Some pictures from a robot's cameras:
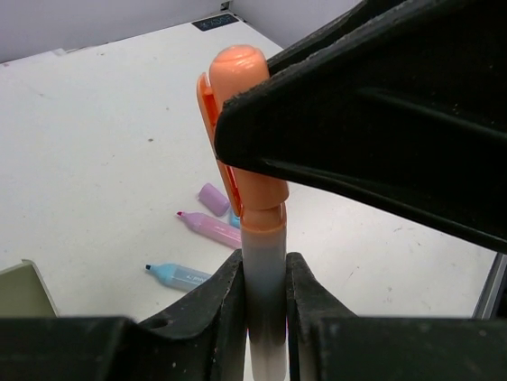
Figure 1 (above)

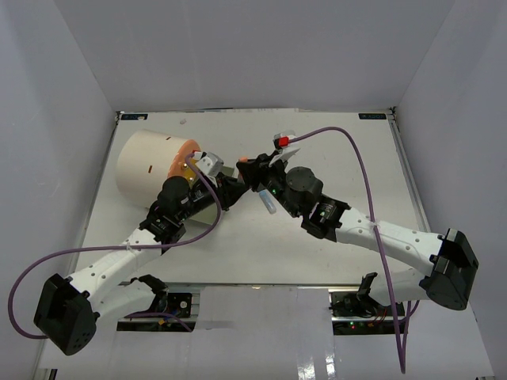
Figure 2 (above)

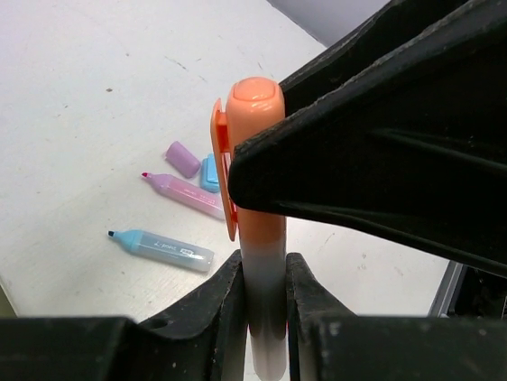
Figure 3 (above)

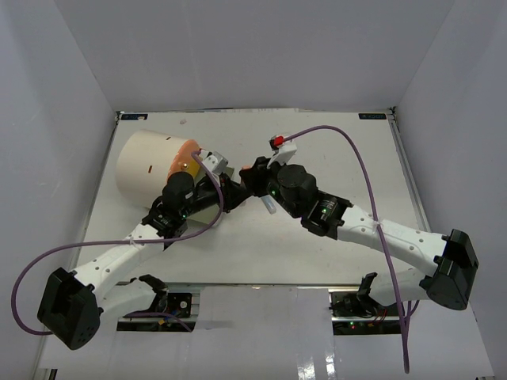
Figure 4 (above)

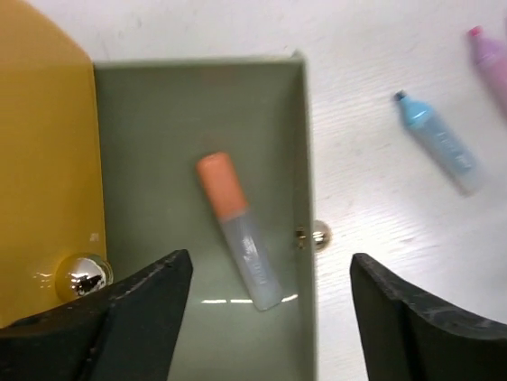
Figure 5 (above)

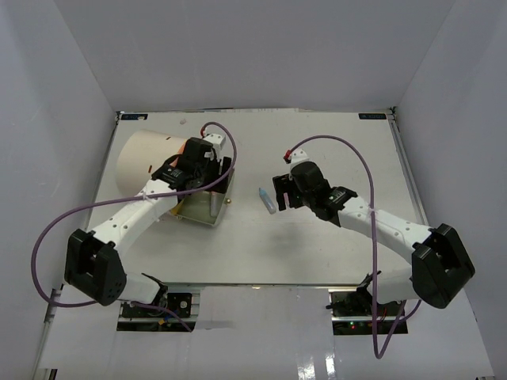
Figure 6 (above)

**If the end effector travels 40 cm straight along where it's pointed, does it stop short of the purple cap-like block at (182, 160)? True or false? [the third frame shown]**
False

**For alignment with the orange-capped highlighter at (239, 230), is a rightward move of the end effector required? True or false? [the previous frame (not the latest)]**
False

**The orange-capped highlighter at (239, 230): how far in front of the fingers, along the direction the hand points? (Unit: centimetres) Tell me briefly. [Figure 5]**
Approx. 8.0 cm.

